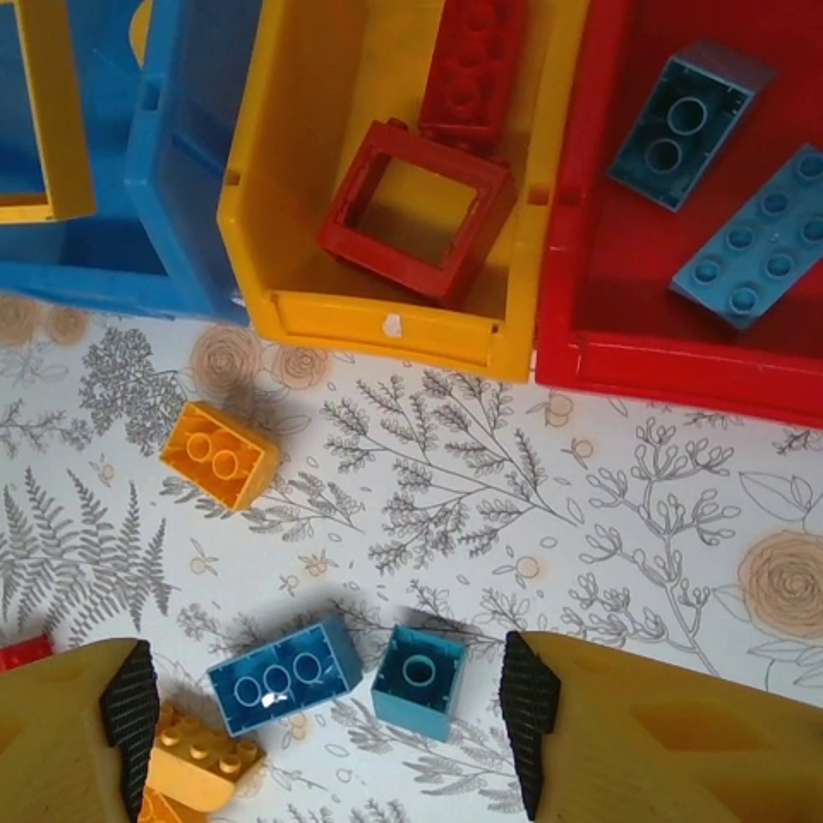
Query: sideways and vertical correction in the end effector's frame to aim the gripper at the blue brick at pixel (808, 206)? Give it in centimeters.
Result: right 17.3 cm, up 3.8 cm
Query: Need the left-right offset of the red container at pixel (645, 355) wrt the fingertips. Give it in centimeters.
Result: right 11.2 cm
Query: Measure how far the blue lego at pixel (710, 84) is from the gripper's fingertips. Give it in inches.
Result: around 9.7 in
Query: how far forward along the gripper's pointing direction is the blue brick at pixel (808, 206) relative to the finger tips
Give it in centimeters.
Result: around 17.2 cm
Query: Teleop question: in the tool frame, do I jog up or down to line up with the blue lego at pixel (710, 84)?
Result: up
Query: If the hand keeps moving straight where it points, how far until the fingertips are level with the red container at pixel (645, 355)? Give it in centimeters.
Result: around 14.6 cm
